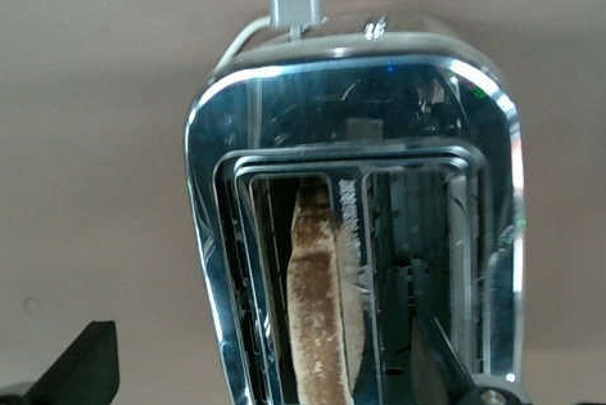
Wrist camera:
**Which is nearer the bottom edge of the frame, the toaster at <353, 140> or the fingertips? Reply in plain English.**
The fingertips are closer to the bottom edge than the toaster at <353, 140>.

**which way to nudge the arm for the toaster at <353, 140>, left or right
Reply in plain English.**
Compared with the jaws, the toaster is off to the right.

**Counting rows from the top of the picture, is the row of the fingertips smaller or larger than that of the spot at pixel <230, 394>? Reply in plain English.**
The row number is smaller for the fingertips.

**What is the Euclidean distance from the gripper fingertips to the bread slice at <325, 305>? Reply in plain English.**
Distance from the fingertips to the bread slice at <325, 305>: 4.2 cm.

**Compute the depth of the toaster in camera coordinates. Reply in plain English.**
The toaster appears at a camera distance of 21.1 cm.

